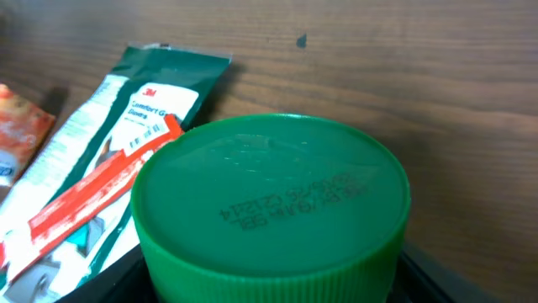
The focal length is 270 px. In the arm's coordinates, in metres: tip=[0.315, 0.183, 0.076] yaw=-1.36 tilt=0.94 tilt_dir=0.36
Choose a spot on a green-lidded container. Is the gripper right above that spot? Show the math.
Green-lidded container: at (271, 199)
Going straight down, the gripper lands at: (265, 250)
Offset right in the picture ~ 0.009 m
Offset up in the picture ~ 0.006 m
Picture right, in the arm's axes = (cos(yaw), sin(yaw)) = (cos(-1.36), sin(-1.36)) = (0.209, -0.978)
Picture up, in the arm's axes = (-sin(yaw), cos(yaw)) = (0.978, 0.209)
Move = offset right * picture right + offset up * picture up = 0.009 * (0.209, -0.978) + 0.006 * (0.978, 0.209) = (0.008, -0.008) m
Target = tip + move = (0.315, 0.183) + (0.008, -0.008) = (0.323, 0.175) m
Distance to move = sqrt(0.008**2 + (-0.008)**2) = 0.011 m
Lined up (within 0.02 m)? 0.011 < 0.02, so yes
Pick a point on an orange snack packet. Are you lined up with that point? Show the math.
Orange snack packet: at (27, 122)
Going straight down, the gripper lands at: (265, 250)
Offset right in the picture ~ -0.228 m
Offset up in the picture ~ 0.118 m
Picture right, in the arm's axes = (cos(yaw), sin(yaw)) = (cos(-1.36), sin(-1.36)) = (0.209, -0.978)
Picture up, in the arm's axes = (-sin(yaw), cos(yaw)) = (0.978, 0.209)
Move = offset right * picture right + offset up * picture up = -0.228 * (0.209, -0.978) + 0.118 * (0.978, 0.209) = (0.068, 0.248) m
Target = tip + move = (0.315, 0.183) + (0.068, 0.248) = (0.383, 0.431) m
Distance to move = sqrt(0.068**2 + 0.248**2) = 0.257 m
Lined up (within 0.02 m)? 0.257 >= 0.02, so no
